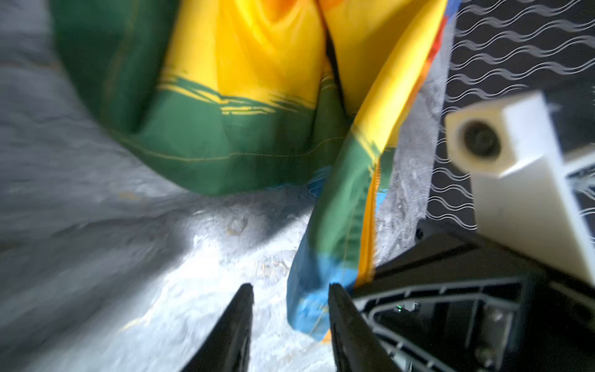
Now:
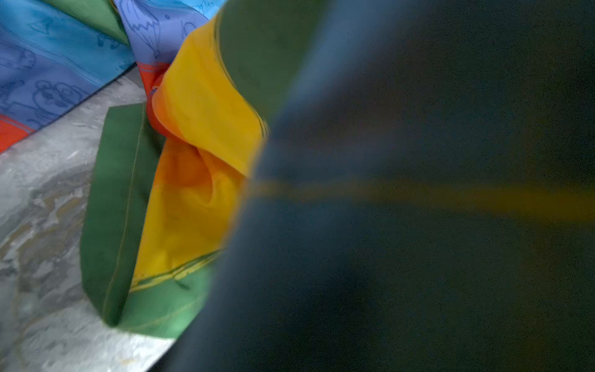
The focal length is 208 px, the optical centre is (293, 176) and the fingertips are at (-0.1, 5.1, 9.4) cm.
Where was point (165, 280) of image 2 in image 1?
[213, 103]
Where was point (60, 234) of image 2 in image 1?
out of view
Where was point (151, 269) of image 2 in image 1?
[198, 73]
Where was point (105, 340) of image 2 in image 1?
[95, 155]
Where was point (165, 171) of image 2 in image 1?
out of view
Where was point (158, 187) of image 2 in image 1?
out of view
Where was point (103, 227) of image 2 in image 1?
out of view
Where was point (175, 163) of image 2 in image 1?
out of view
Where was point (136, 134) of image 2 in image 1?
out of view
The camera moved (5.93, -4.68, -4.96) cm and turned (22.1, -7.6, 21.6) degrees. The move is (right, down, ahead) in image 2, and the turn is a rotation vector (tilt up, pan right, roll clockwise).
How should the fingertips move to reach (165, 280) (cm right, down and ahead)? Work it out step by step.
Same point in image 1: (213, 103)
Lens distortion: small
With the camera's turn undone = (213, 103) rotated by (-22.1, 7.6, -21.6) degrees = (240, 212)
Disparity in x = 240 - 165 = 75 px
Pixels from centre = 240 - 293 = -53 px
Depth = (focal length * move right - pixels from centre * move ahead) / disparity = (208 * 5.93 - (-53) * (-4.96)) / 75 = (1233.44 - 262.88) / 75 = 970.56 / 75 = 12.9 cm
Right of the camera ≈ -7.9 cm
Down from the camera ≈ 6.0 cm
Offset = (right, down, depth) - fingertips = (-7.9, 6.0, 12.9) - (-0.1, 5.1, 9.4) = (-7.8, 0.9, 3.5) cm
Between the fingers? no
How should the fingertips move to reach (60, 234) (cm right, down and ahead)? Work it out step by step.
Same point in image 1: out of view, so can't triangulate
Depth by eye ≈ 12.7 cm
Right of the camera ≈ -14.3 cm
Down from the camera ≈ 3.4 cm
Offset = (right, down, depth) - fingertips = (-14.3, 3.4, 12.7) - (-0.1, 5.1, 9.4) = (-14.2, -1.7, 3.3) cm
Between the fingers? no
